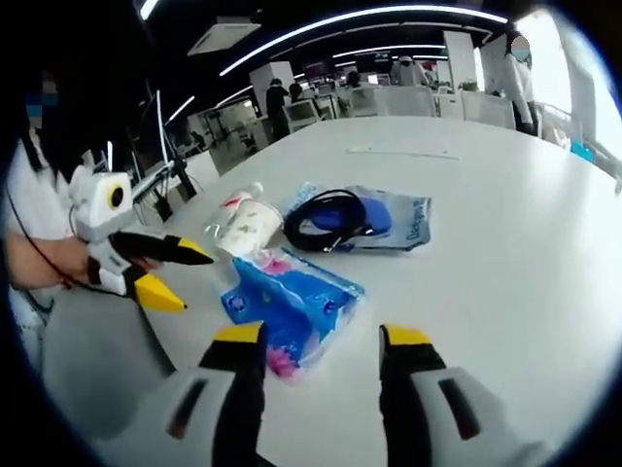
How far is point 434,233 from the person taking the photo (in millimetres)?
226

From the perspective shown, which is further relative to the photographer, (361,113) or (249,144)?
(249,144)

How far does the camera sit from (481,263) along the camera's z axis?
0.173 m

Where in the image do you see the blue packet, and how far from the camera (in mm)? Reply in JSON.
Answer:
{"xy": [292, 304], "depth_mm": 167}

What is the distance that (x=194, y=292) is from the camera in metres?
0.246

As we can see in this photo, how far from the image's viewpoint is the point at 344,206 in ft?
0.914

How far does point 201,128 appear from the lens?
4.273 meters

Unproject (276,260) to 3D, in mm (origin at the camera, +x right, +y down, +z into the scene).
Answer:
(-49, 27, 229)

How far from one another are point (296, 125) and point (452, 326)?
301.5 cm

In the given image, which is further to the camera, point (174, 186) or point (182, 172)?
point (174, 186)

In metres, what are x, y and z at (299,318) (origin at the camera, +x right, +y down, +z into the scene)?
(-0.016, 0.068, 0.160)

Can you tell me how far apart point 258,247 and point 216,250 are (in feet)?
0.178

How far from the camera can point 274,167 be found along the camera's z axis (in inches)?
21.80

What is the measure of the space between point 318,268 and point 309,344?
0.326 feet

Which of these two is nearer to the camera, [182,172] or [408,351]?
[408,351]

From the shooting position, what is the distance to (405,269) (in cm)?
20.0

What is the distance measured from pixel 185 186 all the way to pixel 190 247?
63.3 cm

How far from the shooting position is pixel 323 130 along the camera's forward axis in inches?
32.40
